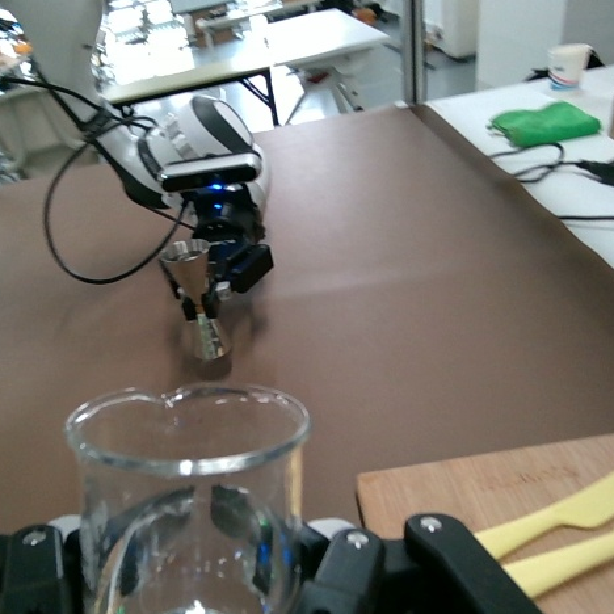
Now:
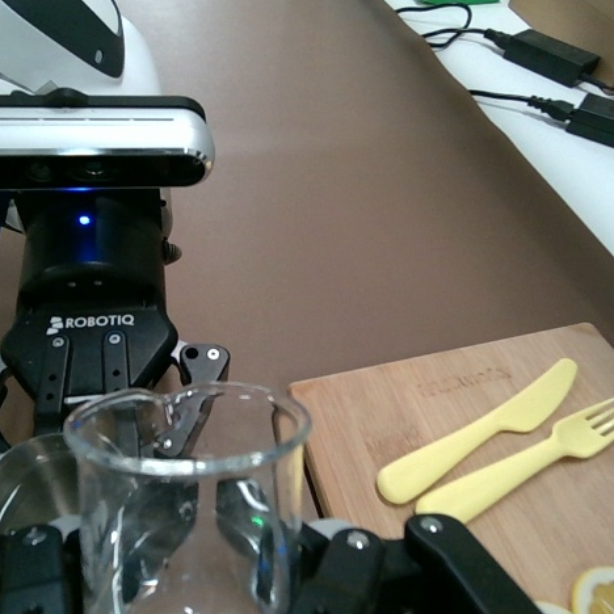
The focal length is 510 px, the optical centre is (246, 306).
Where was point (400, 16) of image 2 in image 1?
[493, 160]
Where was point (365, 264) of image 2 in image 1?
[441, 376]
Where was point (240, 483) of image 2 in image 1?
moved
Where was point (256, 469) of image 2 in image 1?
moved
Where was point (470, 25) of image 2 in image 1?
[563, 159]
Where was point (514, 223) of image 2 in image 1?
[600, 334]
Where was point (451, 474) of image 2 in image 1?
[504, 560]
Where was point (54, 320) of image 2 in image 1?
hidden
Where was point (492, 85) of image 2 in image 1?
[584, 209]
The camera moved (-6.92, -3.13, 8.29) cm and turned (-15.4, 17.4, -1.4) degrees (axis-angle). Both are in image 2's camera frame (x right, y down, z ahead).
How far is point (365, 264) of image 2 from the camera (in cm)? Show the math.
Match in image 1: (441, 376)
Lens distortion: small
Corrected for the turn = (441, 376) rotated by (15.4, -17.4, 1.4) degrees = (277, 240)
Parallax in x = 277 - 365 = -88 px
Pixels from centre = 277 - 246 = 31 px
Depth = (focal length · move right - pixels from centre · move ahead) / parallax = (510 · (-6.92) - 31 · 8.29) / (-88) = (-3529.2 - 256.99) / (-88) = -3786.19 / (-88) = 43.0 cm
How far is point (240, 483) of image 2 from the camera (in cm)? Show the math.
Match in image 1: it moved, so can't triangulate
Depth ≈ 10.7 cm
